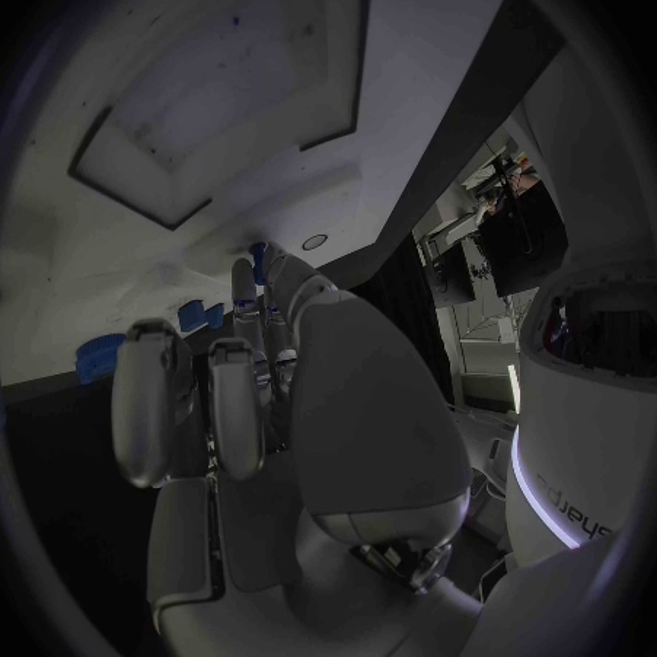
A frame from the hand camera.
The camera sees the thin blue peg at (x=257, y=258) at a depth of 5 in.
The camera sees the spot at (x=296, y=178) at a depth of 3 in.
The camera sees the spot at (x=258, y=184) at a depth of 3 in.
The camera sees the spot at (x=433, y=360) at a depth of 54 in.
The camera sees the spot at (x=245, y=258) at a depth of 5 in.
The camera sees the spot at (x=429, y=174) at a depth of 5 in.
